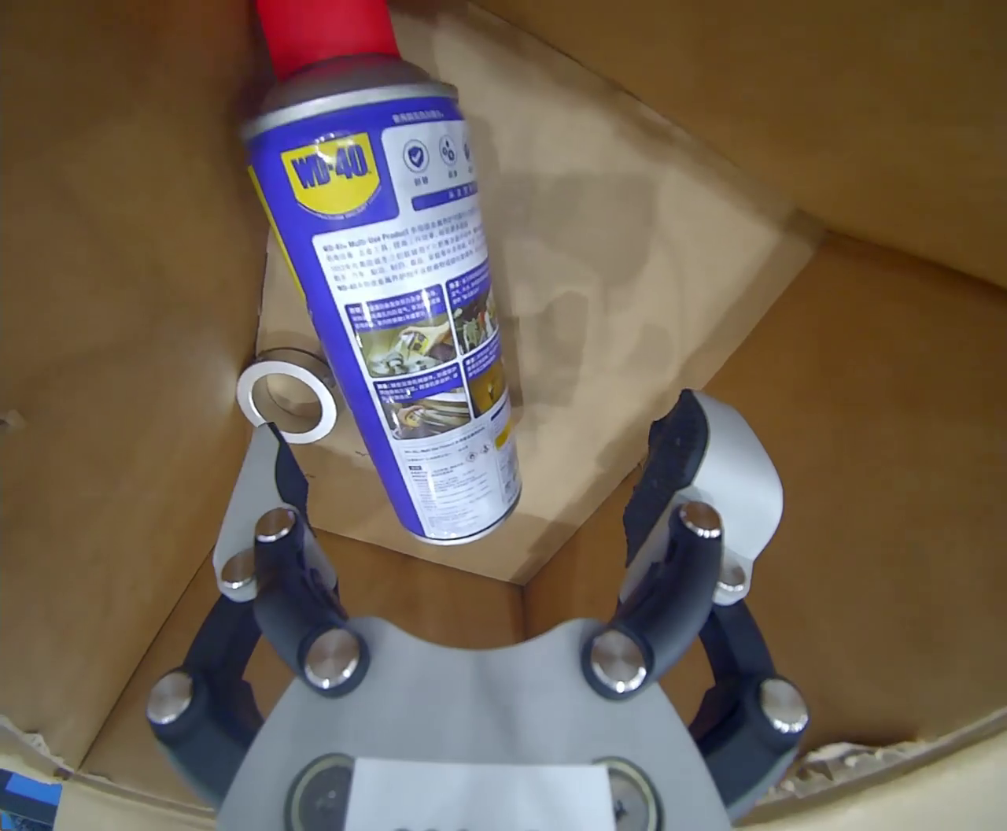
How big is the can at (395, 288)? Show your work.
Actual span ≈ 16.5 cm
Edge pixels: (333, 59), (465, 541)
Span in the image = √((465 − 333)² + (541 − 59)²) = 500 px
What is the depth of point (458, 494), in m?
0.15
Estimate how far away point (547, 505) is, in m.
0.24
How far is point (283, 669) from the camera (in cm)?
19.6
